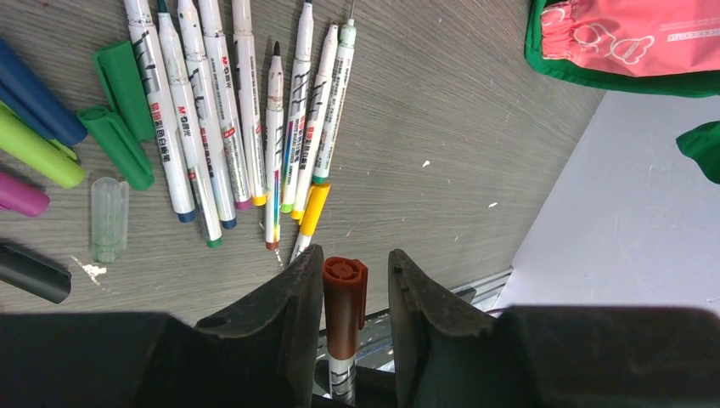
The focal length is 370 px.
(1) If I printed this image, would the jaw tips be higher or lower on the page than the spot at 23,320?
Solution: Higher
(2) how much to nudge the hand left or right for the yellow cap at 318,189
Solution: 27mm left
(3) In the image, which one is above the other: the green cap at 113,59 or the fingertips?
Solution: The green cap at 113,59
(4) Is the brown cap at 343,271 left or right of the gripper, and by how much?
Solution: 3mm left
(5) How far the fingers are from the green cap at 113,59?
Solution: Roughly 123mm
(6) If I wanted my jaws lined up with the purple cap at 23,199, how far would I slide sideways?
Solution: 132mm left
